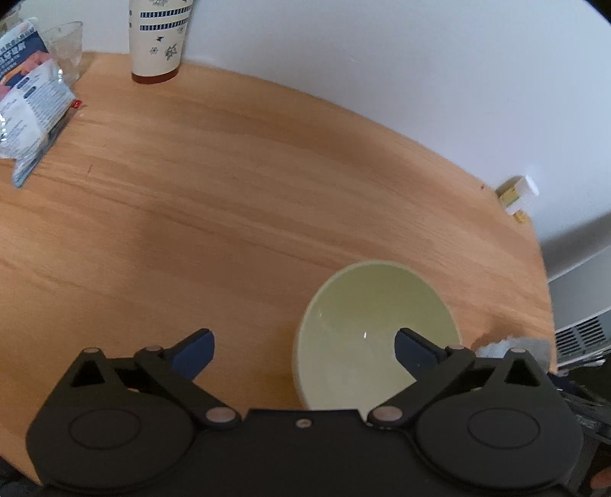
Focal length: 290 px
| the wooden desk at column 229, row 184 z distance from camera | 23.4 centimeters |
| depth order the surface at column 448, row 387 vs the pale green bowl at column 376, row 333 - farther | the pale green bowl at column 376, row 333 |
| the surface at column 113, row 160 depth estimate | 20.5 centimeters |
| camera proximity the surface at column 409, row 164 vs the surface at column 419, row 67 | the surface at column 419, row 67 |
